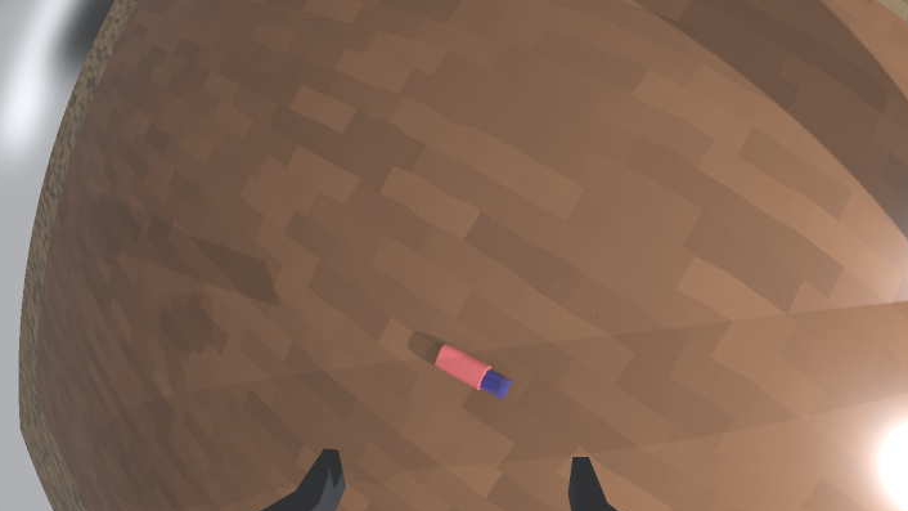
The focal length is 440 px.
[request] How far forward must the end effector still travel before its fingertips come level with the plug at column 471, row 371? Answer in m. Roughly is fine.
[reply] Along the gripper's pointing direction, the plug at column 471, row 371 lies ahead of the fingertips by 0.10 m.
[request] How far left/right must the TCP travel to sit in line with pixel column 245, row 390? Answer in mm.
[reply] The left-right offset of pixel column 245, row 390 with respect to the end effector is 201 mm to the left.
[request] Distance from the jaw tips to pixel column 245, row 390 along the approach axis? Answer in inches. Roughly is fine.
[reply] The forward offset of pixel column 245, row 390 from the gripper's fingertips along the gripper's axis is 6 in.
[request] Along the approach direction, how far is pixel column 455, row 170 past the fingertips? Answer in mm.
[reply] The forward distance from the fingertips along the gripper's axis to pixel column 455, row 170 is 153 mm.
